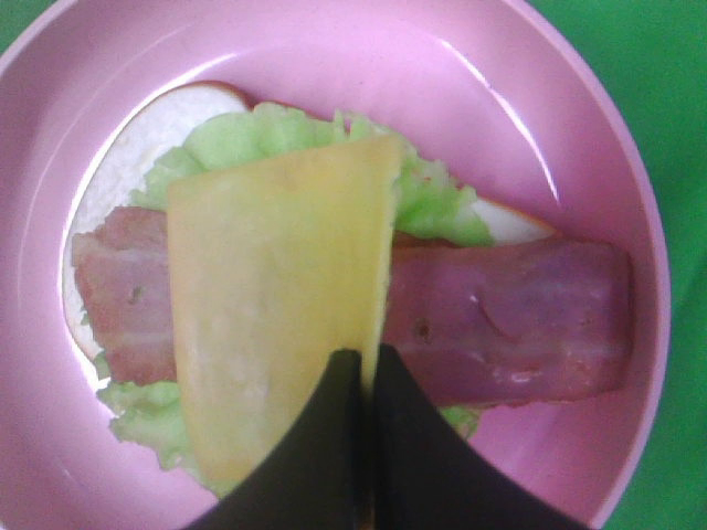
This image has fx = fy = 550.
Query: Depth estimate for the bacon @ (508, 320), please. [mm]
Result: About 148 millimeters.
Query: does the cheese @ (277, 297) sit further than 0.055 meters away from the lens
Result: yes
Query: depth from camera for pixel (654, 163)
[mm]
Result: Depth: 178 millimeters.
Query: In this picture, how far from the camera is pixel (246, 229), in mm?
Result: 135 millimeters, roughly.
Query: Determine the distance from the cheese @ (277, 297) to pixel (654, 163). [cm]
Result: It comes to 12.9 centimeters.
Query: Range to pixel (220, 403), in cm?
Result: Close to 13.6 centimeters.
